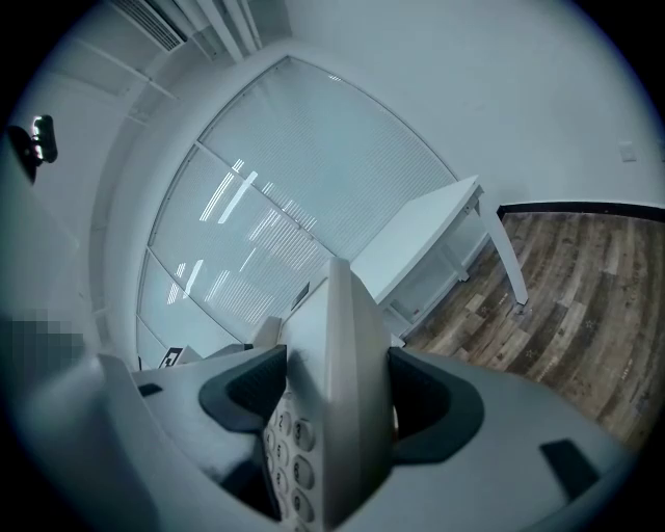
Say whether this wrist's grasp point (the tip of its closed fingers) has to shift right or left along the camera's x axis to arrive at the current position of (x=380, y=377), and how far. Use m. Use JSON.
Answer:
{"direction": "right", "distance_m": 0.031}

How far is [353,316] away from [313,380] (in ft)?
0.12

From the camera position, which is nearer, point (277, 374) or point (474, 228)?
point (277, 374)

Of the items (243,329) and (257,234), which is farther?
(243,329)

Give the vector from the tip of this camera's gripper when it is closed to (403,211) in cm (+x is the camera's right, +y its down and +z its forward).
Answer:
(43.9, -39.0, 78.8)

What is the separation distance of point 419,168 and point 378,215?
1.595ft

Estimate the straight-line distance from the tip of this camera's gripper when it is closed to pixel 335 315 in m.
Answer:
0.04

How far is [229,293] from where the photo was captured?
112.6 cm

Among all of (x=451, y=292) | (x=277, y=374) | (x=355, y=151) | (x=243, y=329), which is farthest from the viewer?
(x=243, y=329)

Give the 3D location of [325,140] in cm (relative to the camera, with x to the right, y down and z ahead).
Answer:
(-5.5, -87.5, 92.7)

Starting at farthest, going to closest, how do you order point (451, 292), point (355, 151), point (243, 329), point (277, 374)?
point (243, 329), point (451, 292), point (355, 151), point (277, 374)

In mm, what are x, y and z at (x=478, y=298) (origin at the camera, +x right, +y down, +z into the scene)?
(957, 217, 809)

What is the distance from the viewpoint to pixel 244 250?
1062 millimetres

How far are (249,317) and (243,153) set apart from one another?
4.228ft

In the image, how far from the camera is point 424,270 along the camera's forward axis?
1071 mm

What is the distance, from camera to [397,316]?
1119 mm

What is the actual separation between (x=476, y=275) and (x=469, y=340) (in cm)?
50.7

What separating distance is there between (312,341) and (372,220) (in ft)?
3.45

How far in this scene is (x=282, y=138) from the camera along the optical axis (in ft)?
3.01

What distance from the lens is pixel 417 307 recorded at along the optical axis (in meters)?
1.12

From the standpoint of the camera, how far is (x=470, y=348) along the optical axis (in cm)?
65.6

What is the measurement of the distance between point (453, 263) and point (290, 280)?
3.895 ft

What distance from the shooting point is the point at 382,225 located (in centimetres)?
103.6

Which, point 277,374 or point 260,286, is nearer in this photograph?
point 277,374

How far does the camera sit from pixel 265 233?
1039mm

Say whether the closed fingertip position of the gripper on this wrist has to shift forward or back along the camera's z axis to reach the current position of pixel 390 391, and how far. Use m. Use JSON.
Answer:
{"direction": "back", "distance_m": 0.038}

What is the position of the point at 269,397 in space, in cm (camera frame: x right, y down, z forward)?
(-3.4, 6.9, 6.5)
